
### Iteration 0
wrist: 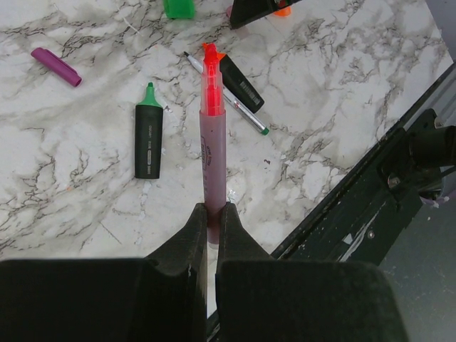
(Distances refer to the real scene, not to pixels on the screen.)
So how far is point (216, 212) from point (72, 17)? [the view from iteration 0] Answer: roughly 0.262 meters

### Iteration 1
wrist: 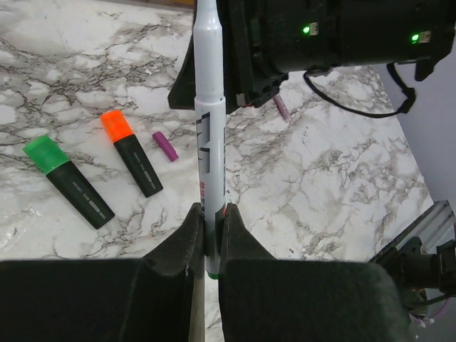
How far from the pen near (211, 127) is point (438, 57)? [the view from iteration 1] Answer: roughly 0.149 meters
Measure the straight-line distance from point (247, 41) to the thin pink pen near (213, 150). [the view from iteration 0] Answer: roughly 0.286 meters
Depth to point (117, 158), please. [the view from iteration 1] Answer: roughly 0.325 meters
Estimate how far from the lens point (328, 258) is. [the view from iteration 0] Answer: roughly 0.382 meters
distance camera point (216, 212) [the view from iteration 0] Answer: roughly 0.139 meters
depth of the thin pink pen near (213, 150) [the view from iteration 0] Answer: roughly 0.123 meters
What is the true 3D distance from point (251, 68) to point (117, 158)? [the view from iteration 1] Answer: roughly 0.204 meters
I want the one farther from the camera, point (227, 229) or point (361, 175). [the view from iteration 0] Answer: point (361, 175)
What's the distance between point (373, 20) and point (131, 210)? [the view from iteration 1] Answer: roughly 0.282 meters
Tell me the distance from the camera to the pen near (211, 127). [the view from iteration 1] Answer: roughly 0.090 meters
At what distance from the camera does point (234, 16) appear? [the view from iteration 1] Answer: roughly 0.181 meters
